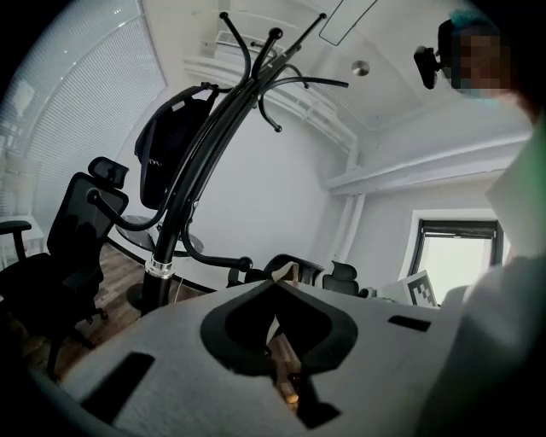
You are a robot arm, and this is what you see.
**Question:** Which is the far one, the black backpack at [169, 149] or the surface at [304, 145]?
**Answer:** the surface at [304, 145]

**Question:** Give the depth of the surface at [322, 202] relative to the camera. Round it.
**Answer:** 1.9 m

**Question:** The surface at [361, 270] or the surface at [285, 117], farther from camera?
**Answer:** the surface at [285, 117]

